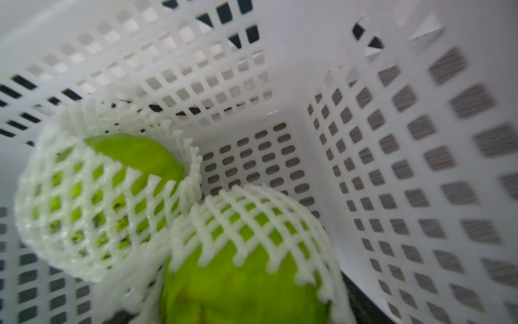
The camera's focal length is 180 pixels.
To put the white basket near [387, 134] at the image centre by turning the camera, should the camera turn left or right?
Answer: right
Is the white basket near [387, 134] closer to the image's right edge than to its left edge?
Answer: yes
